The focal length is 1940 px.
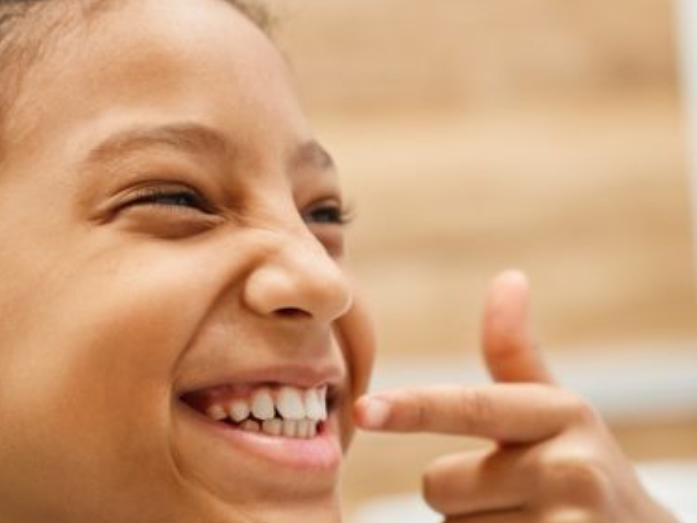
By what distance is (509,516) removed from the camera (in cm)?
71

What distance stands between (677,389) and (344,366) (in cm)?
109

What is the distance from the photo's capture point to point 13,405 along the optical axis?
0.61m

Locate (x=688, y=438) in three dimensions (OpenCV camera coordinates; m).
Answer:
(0.31, 0.16, 1.74)

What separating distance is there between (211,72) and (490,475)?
0.59 feet

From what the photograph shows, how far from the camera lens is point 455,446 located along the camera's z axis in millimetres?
1654

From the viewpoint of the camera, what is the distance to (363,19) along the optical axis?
1.72 metres

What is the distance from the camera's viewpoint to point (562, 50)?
1774 mm

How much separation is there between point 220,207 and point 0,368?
0.09m

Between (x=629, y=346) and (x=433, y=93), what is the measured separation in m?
0.29

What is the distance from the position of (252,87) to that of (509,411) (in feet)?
0.48

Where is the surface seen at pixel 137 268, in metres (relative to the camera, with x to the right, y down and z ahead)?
(-0.06, 0.00, 0.60)

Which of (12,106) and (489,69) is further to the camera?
(489,69)

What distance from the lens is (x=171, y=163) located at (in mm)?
619

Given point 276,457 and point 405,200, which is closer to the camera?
point 276,457

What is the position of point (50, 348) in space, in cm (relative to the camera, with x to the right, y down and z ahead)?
(-9, 3, 60)

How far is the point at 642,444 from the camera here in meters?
1.72

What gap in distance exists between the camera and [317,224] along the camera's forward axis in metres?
0.68

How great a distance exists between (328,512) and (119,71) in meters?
0.16

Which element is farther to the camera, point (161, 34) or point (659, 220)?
point (659, 220)

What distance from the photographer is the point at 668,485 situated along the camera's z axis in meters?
1.26
